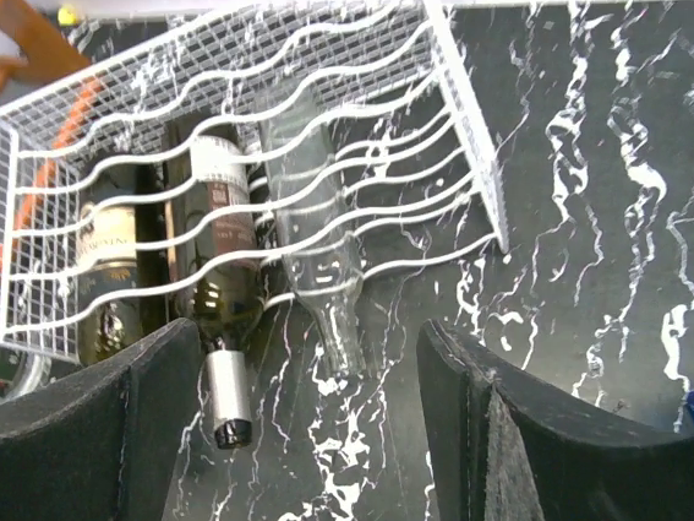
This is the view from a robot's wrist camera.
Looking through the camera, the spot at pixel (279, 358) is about 16.7 in away.
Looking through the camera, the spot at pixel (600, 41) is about 17.0 in away.
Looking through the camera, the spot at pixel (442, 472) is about 4.8 in away.
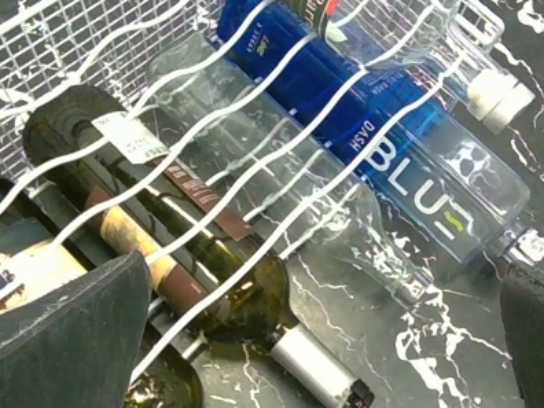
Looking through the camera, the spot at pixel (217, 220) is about 15.1 in away.
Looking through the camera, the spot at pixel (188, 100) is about 17.2 in away.
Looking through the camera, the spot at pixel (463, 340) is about 17.5 in away.
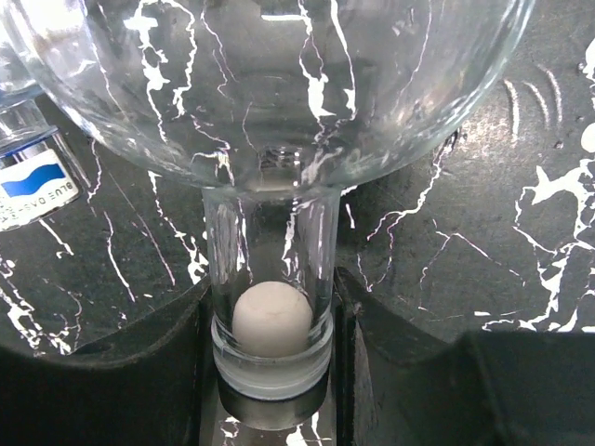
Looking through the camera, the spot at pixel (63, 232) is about 7.8 in away.
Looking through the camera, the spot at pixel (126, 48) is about 3.0 in away.
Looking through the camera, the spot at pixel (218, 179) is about 3.5 in away.
